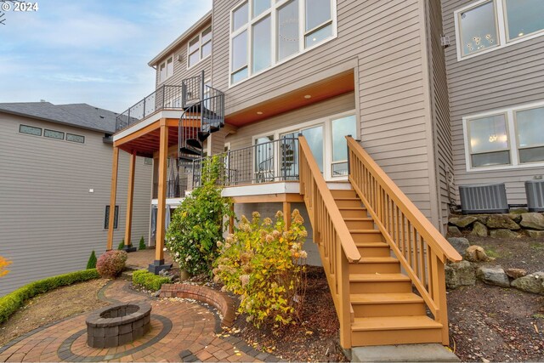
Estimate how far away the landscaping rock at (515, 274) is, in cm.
366.1
